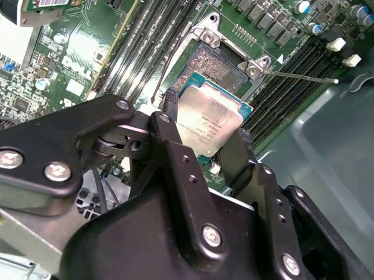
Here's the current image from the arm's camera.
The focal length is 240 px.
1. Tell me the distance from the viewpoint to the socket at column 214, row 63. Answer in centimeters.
19.6cm
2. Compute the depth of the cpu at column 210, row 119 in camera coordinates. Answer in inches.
5.7in
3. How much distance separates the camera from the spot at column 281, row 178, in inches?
8.1in
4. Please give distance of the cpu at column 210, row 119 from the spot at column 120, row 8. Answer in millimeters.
112mm
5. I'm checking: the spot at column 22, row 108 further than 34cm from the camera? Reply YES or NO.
NO
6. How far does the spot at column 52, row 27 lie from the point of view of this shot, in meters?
0.182m
